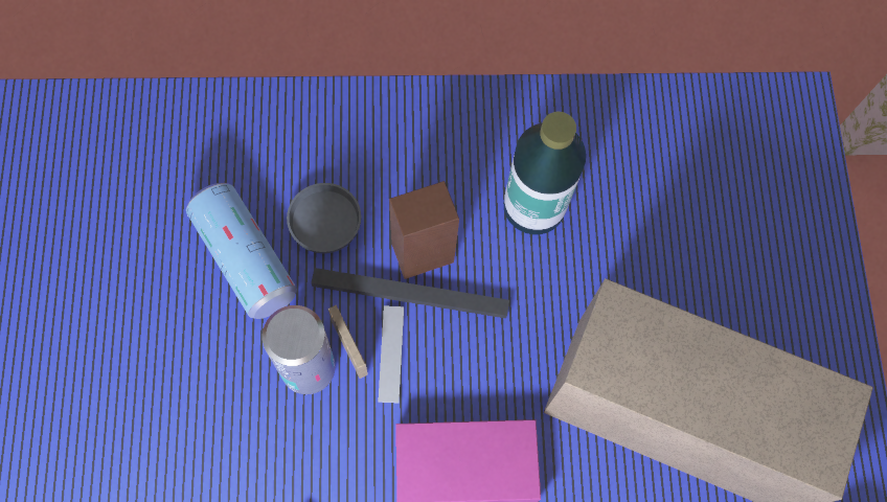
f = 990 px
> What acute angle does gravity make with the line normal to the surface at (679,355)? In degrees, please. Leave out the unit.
0
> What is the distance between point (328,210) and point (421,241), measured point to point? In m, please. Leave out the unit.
0.149
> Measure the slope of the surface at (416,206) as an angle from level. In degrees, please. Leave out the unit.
0
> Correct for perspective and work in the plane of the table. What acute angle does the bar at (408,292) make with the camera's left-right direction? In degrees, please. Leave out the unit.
9
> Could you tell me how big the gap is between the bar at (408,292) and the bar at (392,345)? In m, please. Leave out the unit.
0.007
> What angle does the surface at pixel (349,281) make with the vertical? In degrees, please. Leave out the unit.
90
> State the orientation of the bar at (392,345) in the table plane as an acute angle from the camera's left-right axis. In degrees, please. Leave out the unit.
88
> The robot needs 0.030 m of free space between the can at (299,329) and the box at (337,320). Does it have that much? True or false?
False
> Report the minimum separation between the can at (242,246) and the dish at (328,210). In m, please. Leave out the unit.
0.026
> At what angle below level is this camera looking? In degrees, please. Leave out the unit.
71
